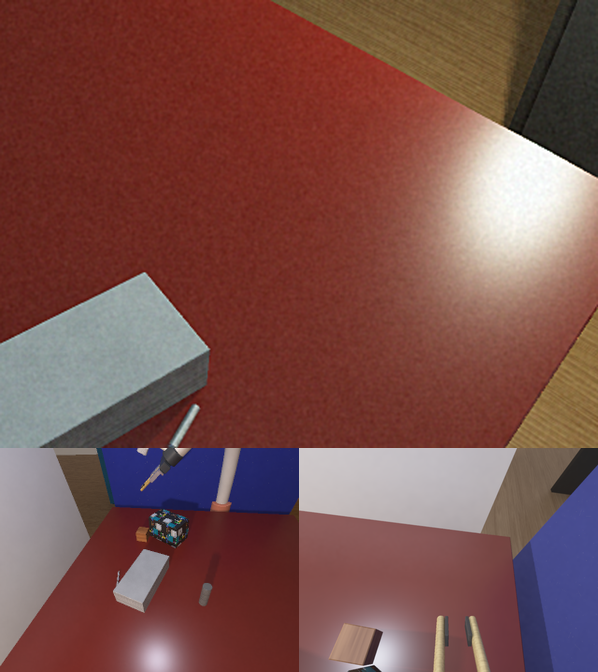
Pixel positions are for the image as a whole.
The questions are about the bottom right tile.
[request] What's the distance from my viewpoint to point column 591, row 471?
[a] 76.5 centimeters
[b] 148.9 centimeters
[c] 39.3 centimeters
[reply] b
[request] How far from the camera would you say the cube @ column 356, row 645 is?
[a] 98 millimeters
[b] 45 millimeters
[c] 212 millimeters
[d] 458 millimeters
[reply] c
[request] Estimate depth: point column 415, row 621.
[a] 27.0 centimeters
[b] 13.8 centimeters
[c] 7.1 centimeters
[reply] a
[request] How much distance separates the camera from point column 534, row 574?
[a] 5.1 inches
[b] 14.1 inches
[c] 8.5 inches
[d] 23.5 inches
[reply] b
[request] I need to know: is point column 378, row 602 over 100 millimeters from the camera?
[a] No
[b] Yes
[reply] b
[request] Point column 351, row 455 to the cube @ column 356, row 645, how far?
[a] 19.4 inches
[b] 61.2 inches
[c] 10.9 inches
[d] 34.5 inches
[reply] a
